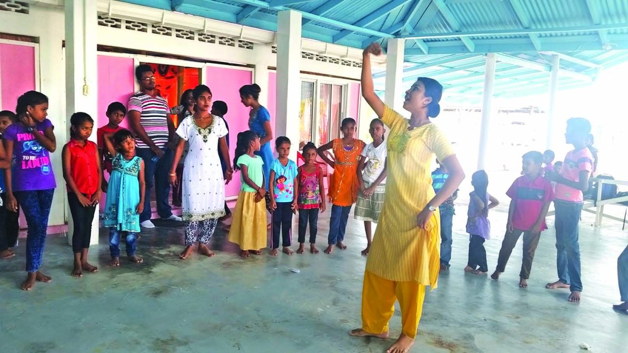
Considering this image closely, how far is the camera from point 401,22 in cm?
838

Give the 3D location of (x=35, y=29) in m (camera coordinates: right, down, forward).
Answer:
(-2.99, -1.59, 5.30)

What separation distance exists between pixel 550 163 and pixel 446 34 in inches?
104

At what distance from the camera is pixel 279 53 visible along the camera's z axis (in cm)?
678

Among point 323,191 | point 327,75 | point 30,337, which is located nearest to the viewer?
point 30,337

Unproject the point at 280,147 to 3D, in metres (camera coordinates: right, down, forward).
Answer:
(-0.34, -0.30, 5.01)

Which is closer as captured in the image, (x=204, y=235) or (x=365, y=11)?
(x=204, y=235)

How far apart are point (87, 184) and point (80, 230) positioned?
40cm

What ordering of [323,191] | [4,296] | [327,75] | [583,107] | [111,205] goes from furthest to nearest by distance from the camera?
[583,107] > [327,75] > [323,191] > [111,205] > [4,296]

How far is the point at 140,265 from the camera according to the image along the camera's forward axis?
15.1 feet

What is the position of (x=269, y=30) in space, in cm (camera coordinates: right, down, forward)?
(-68, -224, 752)

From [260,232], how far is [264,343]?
6.56ft

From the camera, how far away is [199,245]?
512 cm

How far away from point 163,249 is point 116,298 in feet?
4.64

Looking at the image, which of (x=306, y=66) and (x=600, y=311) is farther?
(x=306, y=66)

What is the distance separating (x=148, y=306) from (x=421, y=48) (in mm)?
7033

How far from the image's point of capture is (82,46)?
193 inches

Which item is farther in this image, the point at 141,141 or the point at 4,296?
the point at 141,141

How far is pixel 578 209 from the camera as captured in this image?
442cm

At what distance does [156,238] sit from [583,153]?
14.6ft

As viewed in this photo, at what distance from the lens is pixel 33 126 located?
3.92m

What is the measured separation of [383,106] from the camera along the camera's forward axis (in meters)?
3.22

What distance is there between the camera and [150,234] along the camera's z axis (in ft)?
18.9
